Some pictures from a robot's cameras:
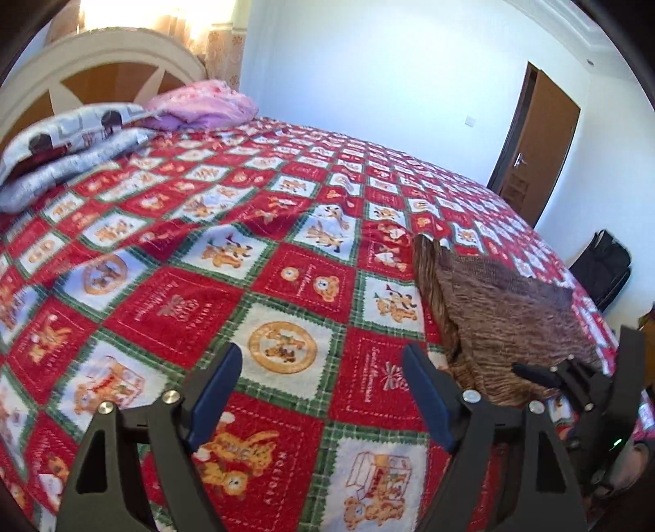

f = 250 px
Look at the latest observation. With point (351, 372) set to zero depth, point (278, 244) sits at 10.3 centimeters.
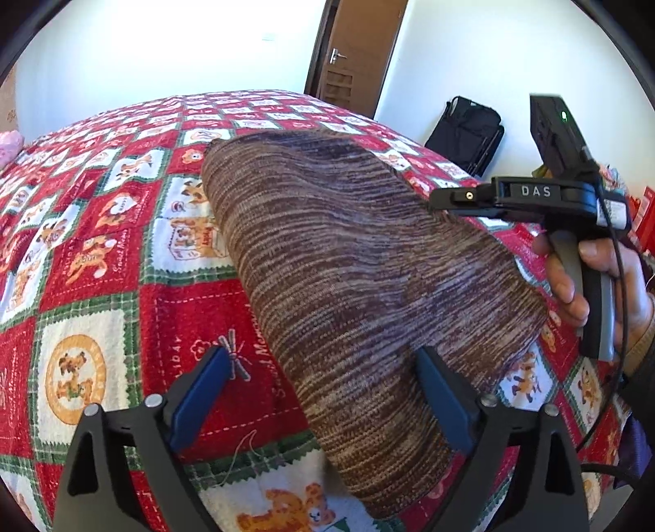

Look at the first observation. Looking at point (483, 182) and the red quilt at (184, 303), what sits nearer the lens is the red quilt at (184, 303).
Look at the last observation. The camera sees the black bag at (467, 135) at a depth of 144.7 centimeters.
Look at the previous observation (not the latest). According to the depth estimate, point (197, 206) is 32.6 centimeters from the camera.
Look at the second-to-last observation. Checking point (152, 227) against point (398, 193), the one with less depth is point (152, 227).
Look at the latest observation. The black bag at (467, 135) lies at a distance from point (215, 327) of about 210.8 centimeters.
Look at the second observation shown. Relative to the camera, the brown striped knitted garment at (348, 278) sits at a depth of 11.1 centimeters.
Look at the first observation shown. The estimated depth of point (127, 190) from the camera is 32.5 centimeters.
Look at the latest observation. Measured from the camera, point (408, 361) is 10.0 centimeters away.
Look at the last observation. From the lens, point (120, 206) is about 17.2 centimeters away.
